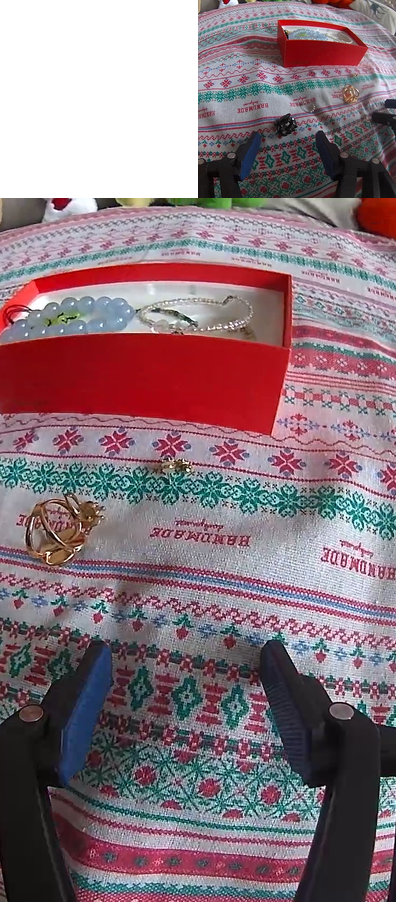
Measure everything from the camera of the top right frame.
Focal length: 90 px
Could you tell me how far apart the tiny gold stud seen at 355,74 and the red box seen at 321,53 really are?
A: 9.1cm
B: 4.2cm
A
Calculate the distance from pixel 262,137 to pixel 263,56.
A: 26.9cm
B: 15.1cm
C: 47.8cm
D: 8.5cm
B
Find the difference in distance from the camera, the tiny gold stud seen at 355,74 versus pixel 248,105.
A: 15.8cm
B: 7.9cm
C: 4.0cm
B
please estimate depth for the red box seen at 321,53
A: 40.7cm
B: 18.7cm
B
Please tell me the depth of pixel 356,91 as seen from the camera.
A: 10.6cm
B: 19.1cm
B
